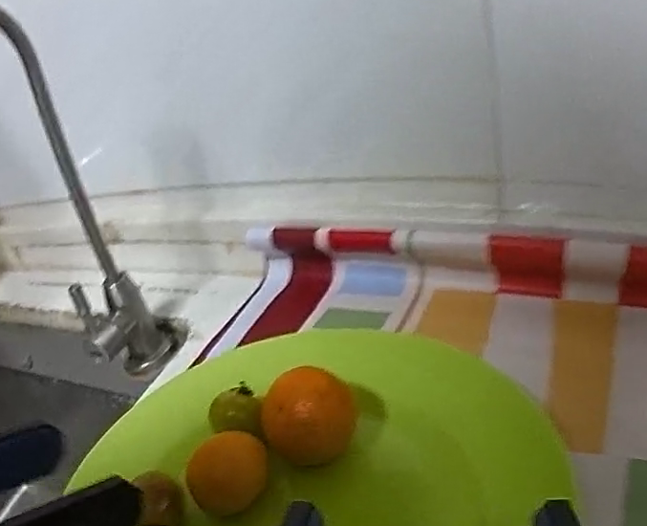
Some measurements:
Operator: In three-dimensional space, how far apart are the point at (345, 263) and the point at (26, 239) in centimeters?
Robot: 34.7 cm
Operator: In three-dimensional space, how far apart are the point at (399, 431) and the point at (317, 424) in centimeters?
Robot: 4.1 cm
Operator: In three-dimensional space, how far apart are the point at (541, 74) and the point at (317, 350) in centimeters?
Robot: 18.1 cm
